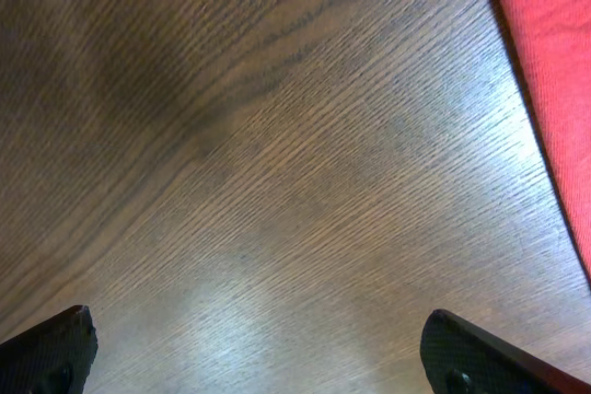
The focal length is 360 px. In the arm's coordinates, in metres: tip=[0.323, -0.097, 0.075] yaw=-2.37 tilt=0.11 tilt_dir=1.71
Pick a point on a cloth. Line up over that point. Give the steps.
Cloth: at (561, 27)
Where the gripper would land: (271, 180)
Error right in the image ≈ 0.102 m
Error up in the image ≈ 0.067 m
Image right, in the arm's axes = (cos(yaw), sin(yaw)) = (cos(-2.37), sin(-2.37)) = (-0.717, -0.697)
Image up, in the arm's axes = (-sin(yaw), cos(yaw)) = (0.697, -0.717)
Move = error right * image right + error up * image up = 0.102 * (-0.717, -0.697) + 0.067 * (0.697, -0.717) = (-0.026, -0.119) m
Target = tip + move = (0.323, -0.097) + (-0.026, -0.119) = (0.297, -0.216) m
Distance to move = sqrt((-0.026)^2 + (-0.119)^2) = 0.122 m
Lined up already (within 0.02 m)? 0.122 >= 0.02, so no
